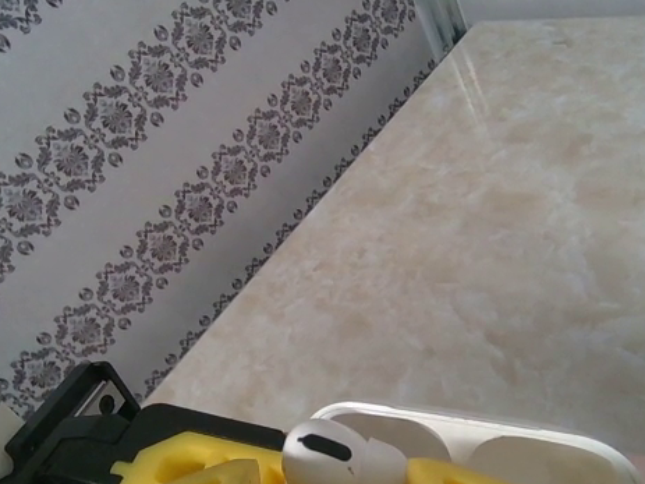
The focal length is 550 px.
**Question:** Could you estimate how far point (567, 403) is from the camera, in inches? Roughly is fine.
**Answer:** 14 in

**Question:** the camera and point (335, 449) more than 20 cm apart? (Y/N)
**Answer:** N

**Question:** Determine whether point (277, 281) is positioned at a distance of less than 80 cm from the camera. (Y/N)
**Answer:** Y

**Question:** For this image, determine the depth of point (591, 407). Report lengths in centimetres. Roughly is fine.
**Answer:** 35 cm

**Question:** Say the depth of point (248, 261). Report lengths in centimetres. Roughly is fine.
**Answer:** 69 cm

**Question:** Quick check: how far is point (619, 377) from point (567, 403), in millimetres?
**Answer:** 37 mm

